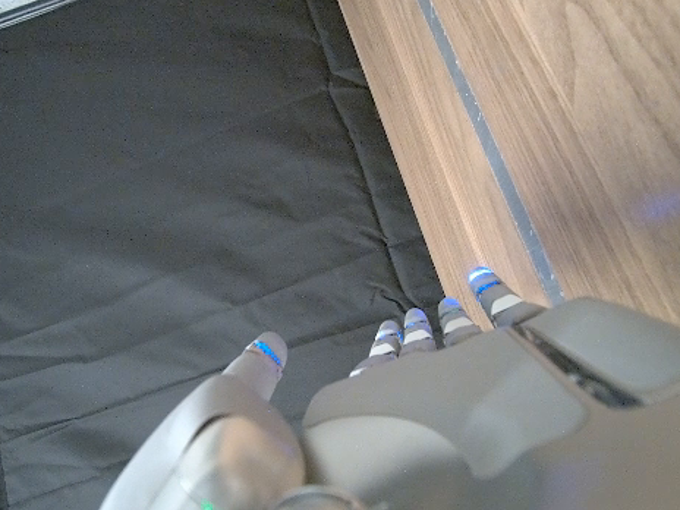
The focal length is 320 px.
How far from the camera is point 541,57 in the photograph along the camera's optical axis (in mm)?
173

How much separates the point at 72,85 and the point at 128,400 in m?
0.572

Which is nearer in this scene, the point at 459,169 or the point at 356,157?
the point at 459,169

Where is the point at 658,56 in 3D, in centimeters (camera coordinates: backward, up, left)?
(-11.8, 6.4, -11.3)

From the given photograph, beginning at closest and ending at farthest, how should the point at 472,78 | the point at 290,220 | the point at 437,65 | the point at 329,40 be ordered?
the point at 472,78 < the point at 437,65 < the point at 290,220 < the point at 329,40

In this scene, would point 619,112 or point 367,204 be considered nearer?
point 619,112

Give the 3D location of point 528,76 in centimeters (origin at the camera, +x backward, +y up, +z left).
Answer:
(-18.5, 9.1, -10.5)

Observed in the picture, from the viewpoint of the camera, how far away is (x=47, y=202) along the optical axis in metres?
0.629

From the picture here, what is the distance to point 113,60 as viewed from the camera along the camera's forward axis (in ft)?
2.174

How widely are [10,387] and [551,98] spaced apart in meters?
0.867

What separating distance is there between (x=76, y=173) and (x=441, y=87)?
0.678m

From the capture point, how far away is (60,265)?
60.6 cm

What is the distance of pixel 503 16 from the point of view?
7.55 inches

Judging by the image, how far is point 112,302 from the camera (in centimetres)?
58.4

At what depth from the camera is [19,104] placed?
0.670 m

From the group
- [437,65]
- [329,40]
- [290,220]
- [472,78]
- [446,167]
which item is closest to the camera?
[472,78]

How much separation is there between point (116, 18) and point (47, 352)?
0.610 metres

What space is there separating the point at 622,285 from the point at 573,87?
0.301 ft

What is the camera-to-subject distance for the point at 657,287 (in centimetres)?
14.1

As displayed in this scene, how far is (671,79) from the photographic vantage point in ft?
0.379

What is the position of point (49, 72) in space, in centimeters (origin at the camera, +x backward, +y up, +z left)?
(-67.5, 33.3, 58.1)

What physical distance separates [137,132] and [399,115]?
0.499 m
